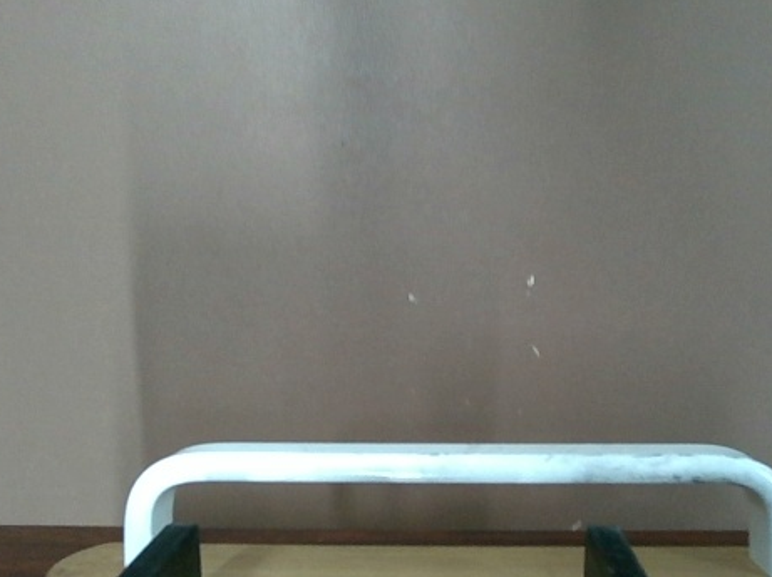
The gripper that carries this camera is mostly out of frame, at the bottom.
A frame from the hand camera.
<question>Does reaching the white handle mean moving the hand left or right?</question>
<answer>left</answer>
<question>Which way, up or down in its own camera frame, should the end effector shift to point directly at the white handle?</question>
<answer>Nudge it up.</answer>
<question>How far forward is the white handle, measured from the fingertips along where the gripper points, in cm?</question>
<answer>Approx. 0.7 cm.</answer>
